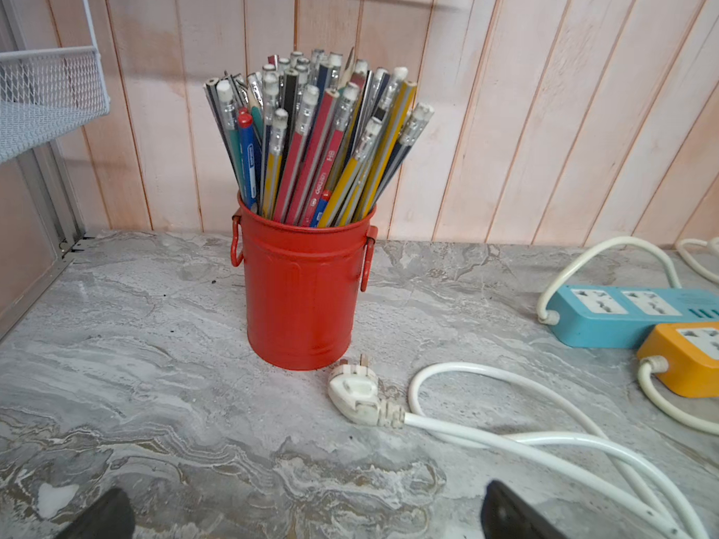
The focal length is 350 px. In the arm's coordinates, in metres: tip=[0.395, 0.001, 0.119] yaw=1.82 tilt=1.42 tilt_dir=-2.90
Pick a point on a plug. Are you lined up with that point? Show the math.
Plug: pixel (357, 395)
Where the gripper would land, going straight down: below the image
Offset right in the image ~ 0.036 m
Offset up in the image ~ 0.109 m
Image right, in the arm's axes = (cos(yaw), sin(yaw)) = (cos(1.82), sin(1.82)) = (-0.247, 0.969)
Image up, in the arm's axes = (-sin(yaw), cos(yaw)) = (-0.969, -0.247)
Move = offset right * image right + offset up * image up = 0.036 * (-0.247, 0.969) + 0.109 * (-0.969, -0.247) = (-0.115, 0.008) m
New position = tip + move = (0.395, 0.001) + (-0.115, 0.008) = (0.280, 0.009) m
Length of the move = sqrt((-0.115)**2 + 0.008**2) = 0.115 m
Lined up (within 0.02 m)? 0.115 >= 0.02, so no
